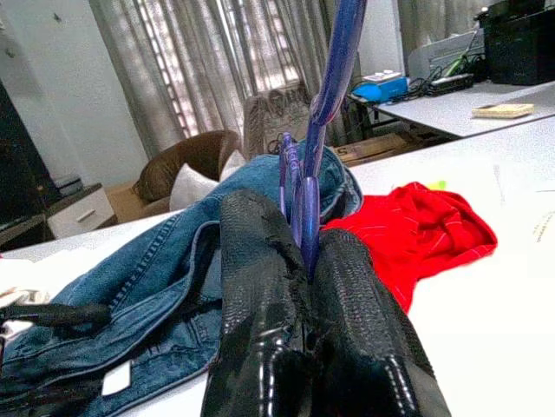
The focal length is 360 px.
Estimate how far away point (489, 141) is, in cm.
64.0
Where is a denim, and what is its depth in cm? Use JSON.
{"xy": [159, 284], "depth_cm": 34.0}
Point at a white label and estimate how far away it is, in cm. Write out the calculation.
Position in the image: (118, 378)
Endpoints: (111, 369), (121, 389)
Size in the image = √((121 - 111)² + (389 - 369)²) = 22 px
Actual size ≈ 1.8 cm
Depth = focal length · actual size / size in the image = 360 · 1.8 / 22 = 29.5 cm
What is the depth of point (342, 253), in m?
0.077
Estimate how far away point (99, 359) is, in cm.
28.2
